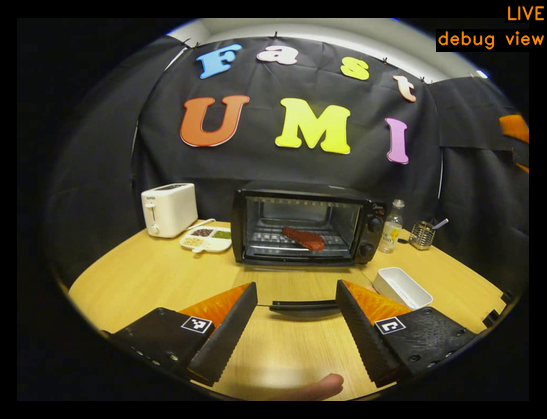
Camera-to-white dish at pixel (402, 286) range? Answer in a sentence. The white dish at pixel (402, 286) sits about 24.5 cm away.
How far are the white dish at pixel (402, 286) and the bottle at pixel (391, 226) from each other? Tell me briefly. 20.8 cm or so.
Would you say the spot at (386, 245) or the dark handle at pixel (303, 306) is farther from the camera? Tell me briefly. the spot at (386, 245)
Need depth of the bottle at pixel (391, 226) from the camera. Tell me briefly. 38.8 cm.
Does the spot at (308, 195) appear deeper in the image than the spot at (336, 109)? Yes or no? no
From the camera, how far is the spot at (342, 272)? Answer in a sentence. That's 33.9 cm.
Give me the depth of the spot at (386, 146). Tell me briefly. 63.0 cm.
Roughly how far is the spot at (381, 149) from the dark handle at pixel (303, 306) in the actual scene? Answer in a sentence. I'd say 79.3 cm.
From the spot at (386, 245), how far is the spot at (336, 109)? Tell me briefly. About 67.8 cm.
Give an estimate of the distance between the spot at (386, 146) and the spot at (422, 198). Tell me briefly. roughly 40.6 cm
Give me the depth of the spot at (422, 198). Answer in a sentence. It's 67.1 cm away.
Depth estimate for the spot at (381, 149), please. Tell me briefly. Somewhere near 63.5 cm.
